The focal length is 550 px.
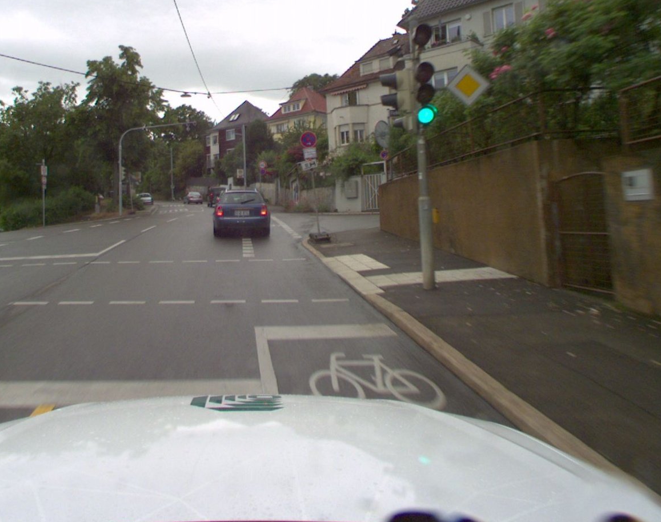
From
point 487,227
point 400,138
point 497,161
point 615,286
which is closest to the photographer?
point 615,286

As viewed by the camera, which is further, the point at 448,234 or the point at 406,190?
the point at 406,190

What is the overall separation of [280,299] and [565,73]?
516 centimetres

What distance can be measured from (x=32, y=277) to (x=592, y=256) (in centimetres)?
859

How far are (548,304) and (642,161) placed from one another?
1.76 meters

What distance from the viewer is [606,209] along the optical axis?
668cm

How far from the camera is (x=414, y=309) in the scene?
21.5 ft

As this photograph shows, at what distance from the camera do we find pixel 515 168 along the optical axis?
836 centimetres

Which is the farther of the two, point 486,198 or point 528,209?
point 486,198

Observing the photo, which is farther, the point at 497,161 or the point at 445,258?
the point at 445,258

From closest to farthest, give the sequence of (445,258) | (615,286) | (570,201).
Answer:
(615,286), (570,201), (445,258)

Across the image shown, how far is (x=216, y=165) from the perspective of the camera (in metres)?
72.7

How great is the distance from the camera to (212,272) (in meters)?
9.70

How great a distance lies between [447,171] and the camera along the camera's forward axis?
35.5 ft

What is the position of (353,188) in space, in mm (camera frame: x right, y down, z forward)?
(1073, -3899, 30324)

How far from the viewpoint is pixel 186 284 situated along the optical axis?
8.60 meters

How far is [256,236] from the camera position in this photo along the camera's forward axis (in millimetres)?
16098

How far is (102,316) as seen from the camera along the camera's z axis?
627 cm

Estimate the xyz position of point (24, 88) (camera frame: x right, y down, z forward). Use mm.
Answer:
(-25629, -14045, 41404)

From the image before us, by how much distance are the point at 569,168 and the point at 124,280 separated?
21.8ft

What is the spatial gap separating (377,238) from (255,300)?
7.08 metres

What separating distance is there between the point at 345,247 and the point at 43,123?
30.4 metres

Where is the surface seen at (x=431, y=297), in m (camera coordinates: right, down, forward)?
(1.13, 0.40, 7.06)
